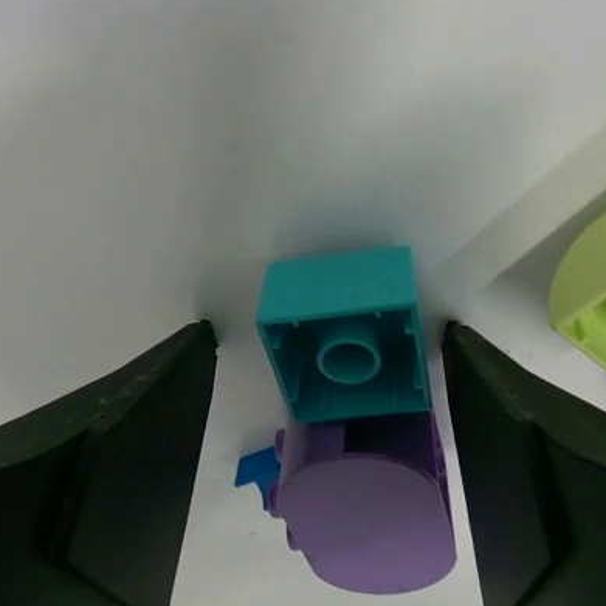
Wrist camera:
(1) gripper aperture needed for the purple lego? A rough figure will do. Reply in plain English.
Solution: Maybe 4cm.
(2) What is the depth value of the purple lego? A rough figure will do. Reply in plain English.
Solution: About 14cm.
